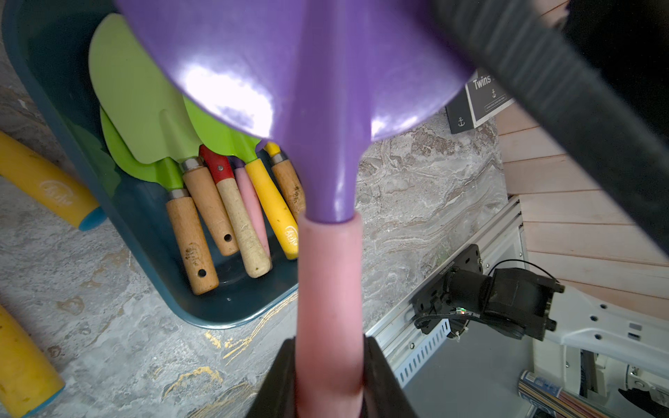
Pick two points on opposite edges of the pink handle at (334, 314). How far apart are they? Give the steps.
True size ≈ 1.8 cm
Endpoints: (297, 314), (361, 315)
Size in the image = sqrt((361 - 297)^2 + (315 - 314)^2) = 64 px
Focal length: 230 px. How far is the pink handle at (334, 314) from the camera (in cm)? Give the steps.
Distance = focal length * true size / size in the image = 230 * 1.8 / 64 = 6.5 cm
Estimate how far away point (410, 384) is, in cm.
38.9
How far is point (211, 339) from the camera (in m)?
0.238
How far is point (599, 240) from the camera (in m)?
0.488
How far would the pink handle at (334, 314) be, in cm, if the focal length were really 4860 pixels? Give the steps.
Distance = focal length * true size / size in the image = 4860 * 1.8 / 64 = 136.7 cm
